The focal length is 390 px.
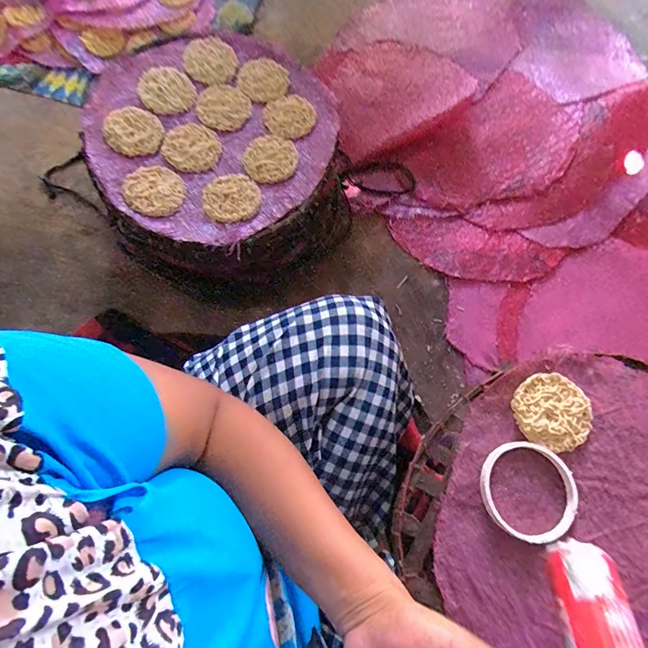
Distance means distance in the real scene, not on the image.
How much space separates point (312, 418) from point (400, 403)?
14.2cm

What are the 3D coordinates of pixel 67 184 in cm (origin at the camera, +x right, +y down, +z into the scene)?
(-46.0, -25.0, 69.8)

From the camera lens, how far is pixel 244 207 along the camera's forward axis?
0.52 meters

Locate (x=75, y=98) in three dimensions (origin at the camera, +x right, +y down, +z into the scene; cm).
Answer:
(-46.3, -42.0, 72.6)

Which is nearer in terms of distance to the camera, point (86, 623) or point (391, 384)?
point (86, 623)

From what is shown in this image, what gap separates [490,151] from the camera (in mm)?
707

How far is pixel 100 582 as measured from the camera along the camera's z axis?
18.2cm

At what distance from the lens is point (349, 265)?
0.68 m

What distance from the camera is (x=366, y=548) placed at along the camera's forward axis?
29.0cm

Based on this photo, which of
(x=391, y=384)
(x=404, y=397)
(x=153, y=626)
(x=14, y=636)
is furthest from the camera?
(x=404, y=397)

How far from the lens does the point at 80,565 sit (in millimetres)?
172

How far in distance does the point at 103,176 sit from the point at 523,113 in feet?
2.37

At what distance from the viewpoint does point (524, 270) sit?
661 millimetres

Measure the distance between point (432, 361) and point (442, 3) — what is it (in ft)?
2.53

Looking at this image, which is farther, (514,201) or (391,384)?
(514,201)

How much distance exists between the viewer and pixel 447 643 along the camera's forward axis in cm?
22.8

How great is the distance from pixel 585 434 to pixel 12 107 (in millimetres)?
976

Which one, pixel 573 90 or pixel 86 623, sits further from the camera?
pixel 573 90

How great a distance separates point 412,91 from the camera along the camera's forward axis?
0.73m

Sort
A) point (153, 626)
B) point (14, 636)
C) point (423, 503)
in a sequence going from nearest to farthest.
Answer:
point (14, 636)
point (153, 626)
point (423, 503)

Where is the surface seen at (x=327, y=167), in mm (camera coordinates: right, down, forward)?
(4, -218, 543)

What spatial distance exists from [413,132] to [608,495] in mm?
628

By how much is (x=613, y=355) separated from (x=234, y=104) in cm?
58.6
